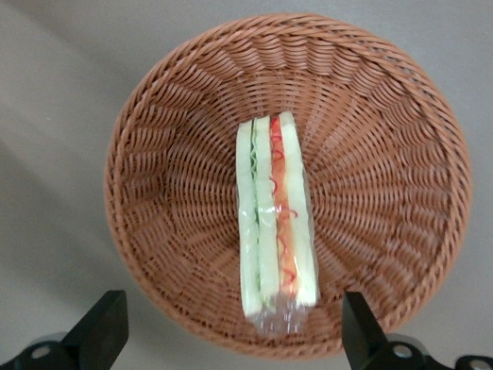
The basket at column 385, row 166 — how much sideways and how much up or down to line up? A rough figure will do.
Right by 12 cm and up by 4 cm.
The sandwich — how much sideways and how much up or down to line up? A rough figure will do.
Right by 2 cm and up by 1 cm.
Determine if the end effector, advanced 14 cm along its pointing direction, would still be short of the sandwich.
No.
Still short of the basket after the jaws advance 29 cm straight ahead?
No.
